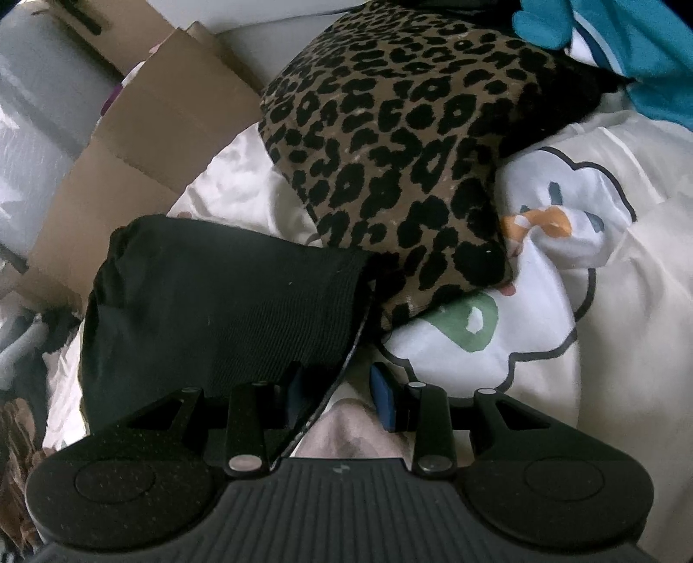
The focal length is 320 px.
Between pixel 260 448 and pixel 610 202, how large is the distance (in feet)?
0.635

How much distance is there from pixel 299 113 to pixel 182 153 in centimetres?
31.6

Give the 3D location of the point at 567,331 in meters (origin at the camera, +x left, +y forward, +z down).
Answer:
(-0.088, 0.102, 0.016)

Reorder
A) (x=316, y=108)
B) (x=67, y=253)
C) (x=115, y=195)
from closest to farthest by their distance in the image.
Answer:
1. (x=316, y=108)
2. (x=115, y=195)
3. (x=67, y=253)

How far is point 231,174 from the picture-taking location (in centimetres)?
36.0

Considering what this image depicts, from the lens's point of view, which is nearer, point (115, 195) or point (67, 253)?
point (115, 195)

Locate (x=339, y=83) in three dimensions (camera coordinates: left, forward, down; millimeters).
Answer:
(2, 193, -148)

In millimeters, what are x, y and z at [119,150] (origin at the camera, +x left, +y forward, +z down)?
(349, 377, -222)

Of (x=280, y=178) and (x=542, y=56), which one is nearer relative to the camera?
(x=542, y=56)

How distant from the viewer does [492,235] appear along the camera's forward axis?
141 mm

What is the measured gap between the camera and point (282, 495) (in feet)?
0.154

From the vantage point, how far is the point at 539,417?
0.066m

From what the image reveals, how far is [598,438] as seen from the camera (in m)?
0.091

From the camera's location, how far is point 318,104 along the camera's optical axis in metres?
0.197

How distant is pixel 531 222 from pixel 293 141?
0.531 feet

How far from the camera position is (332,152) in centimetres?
19.4

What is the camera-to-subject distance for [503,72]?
0.135 metres

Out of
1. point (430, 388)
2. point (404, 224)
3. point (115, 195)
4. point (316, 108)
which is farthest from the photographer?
point (115, 195)

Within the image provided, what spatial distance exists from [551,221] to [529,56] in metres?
0.107

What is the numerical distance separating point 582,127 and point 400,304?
0.540 ft

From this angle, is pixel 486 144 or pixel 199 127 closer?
pixel 486 144

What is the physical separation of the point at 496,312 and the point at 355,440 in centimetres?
8.5

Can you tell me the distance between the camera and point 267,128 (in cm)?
22.5
